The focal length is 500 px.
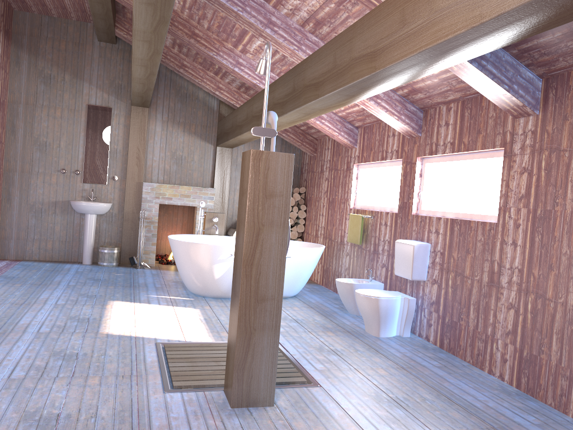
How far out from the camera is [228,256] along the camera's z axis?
5.58 meters

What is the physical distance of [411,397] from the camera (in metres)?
3.21

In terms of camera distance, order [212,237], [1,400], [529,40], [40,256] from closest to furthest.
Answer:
[1,400], [529,40], [212,237], [40,256]

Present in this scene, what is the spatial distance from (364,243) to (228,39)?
9.55 feet

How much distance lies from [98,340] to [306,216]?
4.79 metres

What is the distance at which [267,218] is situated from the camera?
2.83 m

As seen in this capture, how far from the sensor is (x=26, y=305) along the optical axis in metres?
4.76

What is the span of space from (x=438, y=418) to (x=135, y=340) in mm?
2349

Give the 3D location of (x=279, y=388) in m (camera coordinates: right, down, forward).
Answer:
(-0.04, 1.11, 3.19)

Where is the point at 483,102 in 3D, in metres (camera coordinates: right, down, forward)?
(1.63, -0.93, 4.10)

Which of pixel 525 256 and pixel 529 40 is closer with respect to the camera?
pixel 529 40

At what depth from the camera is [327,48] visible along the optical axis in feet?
11.8

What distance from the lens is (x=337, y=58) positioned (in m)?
3.42

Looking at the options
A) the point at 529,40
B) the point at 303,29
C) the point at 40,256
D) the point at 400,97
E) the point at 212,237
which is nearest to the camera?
the point at 529,40

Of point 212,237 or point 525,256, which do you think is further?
point 212,237

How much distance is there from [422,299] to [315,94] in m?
2.26

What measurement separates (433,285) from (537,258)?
4.15 ft

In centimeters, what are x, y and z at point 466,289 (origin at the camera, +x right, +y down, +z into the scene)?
(151, 62, 414)

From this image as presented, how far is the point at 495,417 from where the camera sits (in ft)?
9.87

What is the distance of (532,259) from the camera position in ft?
11.4

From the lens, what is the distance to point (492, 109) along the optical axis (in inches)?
157

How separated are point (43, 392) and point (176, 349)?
1.10 m

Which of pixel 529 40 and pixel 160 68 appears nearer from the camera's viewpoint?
pixel 529 40
